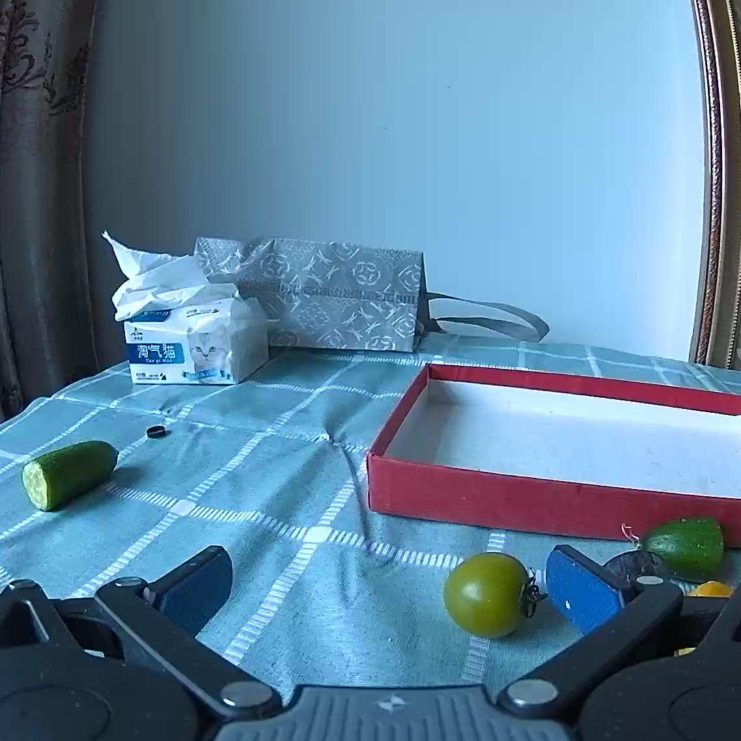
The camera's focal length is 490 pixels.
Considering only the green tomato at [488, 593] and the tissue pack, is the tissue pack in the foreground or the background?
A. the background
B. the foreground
A
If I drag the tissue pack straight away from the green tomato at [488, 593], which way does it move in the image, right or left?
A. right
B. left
B
